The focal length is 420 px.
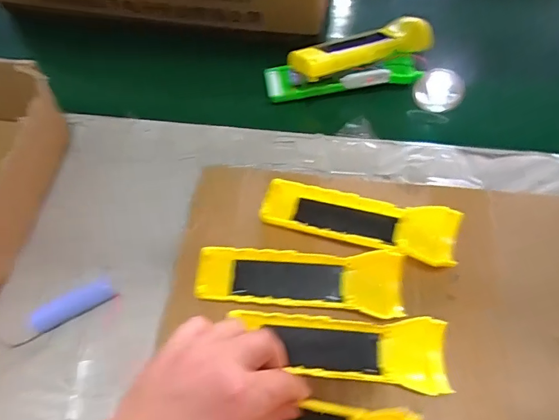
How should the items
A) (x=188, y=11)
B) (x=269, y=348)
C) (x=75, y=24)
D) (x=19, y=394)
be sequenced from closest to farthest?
(x=269, y=348) < (x=19, y=394) < (x=188, y=11) < (x=75, y=24)

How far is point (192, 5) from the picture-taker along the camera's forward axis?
467 mm

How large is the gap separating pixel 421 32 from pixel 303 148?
0.197 m

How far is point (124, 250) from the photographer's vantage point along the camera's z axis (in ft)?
1.231

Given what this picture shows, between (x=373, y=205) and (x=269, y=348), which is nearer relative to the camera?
(x=269, y=348)

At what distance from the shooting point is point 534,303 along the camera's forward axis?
34.1 cm

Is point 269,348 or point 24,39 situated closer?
point 269,348

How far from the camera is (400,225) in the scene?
1.192 feet

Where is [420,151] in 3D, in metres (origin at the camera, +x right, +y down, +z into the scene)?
(0.143, -0.059, 0.428)

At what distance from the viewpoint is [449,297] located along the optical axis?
348 millimetres

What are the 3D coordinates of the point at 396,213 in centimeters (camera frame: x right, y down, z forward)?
(10.0, 0.3, 36.5)

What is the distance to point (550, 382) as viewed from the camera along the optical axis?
1.035 feet

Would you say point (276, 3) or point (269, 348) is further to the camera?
point (276, 3)

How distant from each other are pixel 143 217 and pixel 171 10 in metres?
0.248

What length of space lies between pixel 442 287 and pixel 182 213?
236 millimetres

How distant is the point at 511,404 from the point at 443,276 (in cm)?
10.3

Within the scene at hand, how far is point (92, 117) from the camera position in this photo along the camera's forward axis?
17.95 inches

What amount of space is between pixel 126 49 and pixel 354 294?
464 millimetres

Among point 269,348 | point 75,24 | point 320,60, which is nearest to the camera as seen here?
point 269,348

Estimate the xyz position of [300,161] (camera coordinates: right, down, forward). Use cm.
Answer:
(2.1, -4.8, 41.3)

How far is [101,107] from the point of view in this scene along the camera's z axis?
608mm

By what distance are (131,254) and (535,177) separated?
0.383 m

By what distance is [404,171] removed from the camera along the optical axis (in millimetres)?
412
